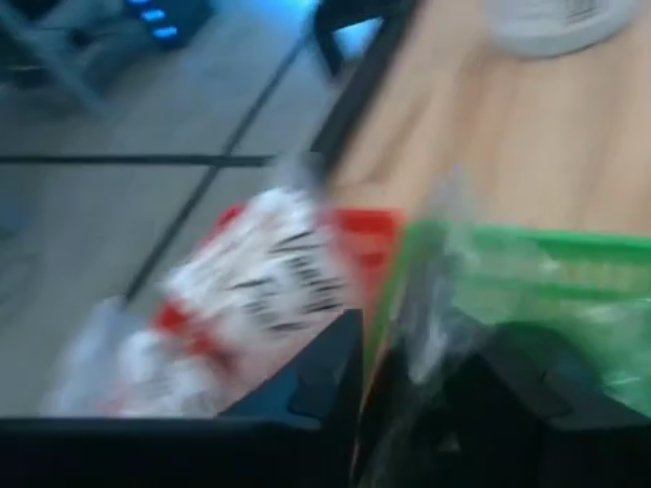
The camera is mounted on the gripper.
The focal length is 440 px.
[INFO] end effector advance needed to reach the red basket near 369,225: 9.7 centimeters
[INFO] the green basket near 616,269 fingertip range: 9.5 centimeters
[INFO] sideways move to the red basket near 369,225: 1.0 centimeters to the left
